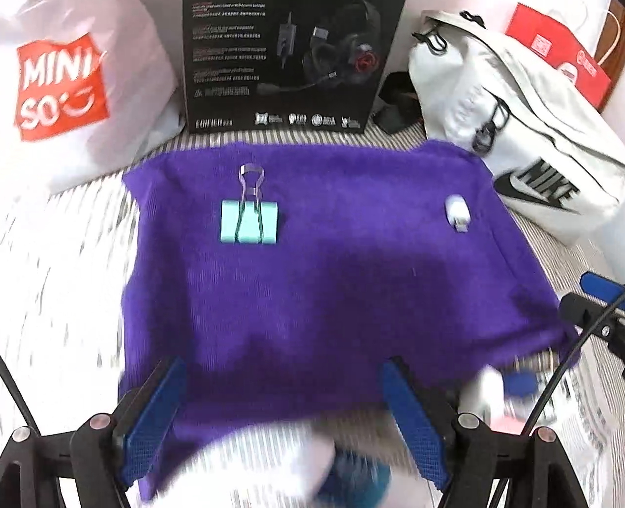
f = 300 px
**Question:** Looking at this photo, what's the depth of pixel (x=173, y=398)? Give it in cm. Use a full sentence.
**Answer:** In this image, the depth of pixel (x=173, y=398) is roughly 8.5 cm.

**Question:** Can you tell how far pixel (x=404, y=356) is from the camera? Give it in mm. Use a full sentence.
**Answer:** From where the picture was taken, pixel (x=404, y=356) is about 193 mm away.

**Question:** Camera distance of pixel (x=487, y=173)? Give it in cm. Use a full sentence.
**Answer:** Measured from the camera, pixel (x=487, y=173) is 28.9 cm away.

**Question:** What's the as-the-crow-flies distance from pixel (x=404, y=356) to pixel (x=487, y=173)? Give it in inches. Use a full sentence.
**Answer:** Pixel (x=404, y=356) and pixel (x=487, y=173) sit about 9.1 in from each other.

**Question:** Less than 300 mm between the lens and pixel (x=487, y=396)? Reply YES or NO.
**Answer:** YES.

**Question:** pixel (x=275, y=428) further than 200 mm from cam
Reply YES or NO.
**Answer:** NO.

